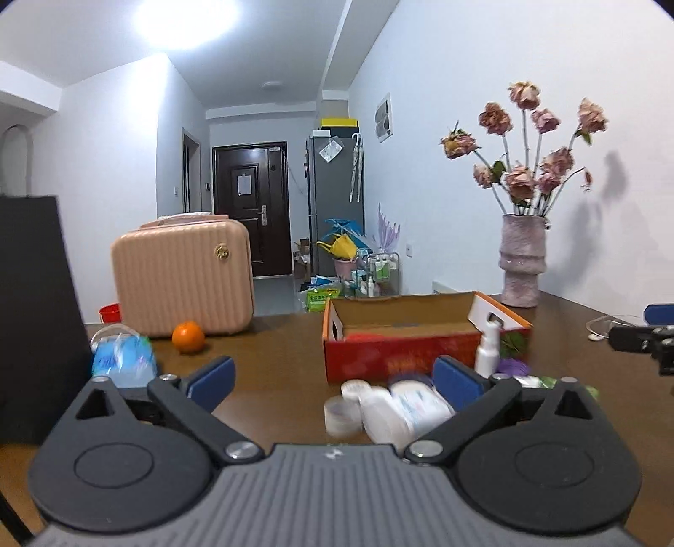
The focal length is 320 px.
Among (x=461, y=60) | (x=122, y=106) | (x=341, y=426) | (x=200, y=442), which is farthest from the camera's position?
(x=122, y=106)

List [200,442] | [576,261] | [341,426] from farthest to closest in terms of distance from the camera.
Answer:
[576,261]
[341,426]
[200,442]

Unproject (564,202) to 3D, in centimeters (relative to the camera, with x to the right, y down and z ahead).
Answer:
(68.9, -23.7, 74.1)

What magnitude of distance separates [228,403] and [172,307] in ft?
0.965

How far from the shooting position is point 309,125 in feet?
14.861

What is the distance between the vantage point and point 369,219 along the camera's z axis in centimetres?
305.4

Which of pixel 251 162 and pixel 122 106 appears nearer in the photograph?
pixel 122 106

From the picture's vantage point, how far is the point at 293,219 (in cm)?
484.0

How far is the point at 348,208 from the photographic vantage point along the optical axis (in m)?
3.205

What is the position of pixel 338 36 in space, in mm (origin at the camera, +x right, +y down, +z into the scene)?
(29, -2139, 2146)

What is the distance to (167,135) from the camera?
258.9 cm

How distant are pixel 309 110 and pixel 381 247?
2.902 metres

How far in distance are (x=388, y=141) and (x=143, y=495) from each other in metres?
2.561

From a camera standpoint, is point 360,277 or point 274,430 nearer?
point 274,430

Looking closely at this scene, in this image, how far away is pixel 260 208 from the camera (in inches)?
185.68

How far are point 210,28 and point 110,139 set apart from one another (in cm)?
137.5

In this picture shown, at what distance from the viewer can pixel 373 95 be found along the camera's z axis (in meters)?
2.480

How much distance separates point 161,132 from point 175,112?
50.7 centimetres

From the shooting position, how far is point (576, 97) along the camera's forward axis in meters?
0.580

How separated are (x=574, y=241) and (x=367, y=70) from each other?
268.4 centimetres

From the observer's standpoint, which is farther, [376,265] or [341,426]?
[376,265]

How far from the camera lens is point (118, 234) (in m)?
2.392

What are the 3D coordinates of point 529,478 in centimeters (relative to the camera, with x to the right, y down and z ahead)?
(3.7, 3.8, 4.3)
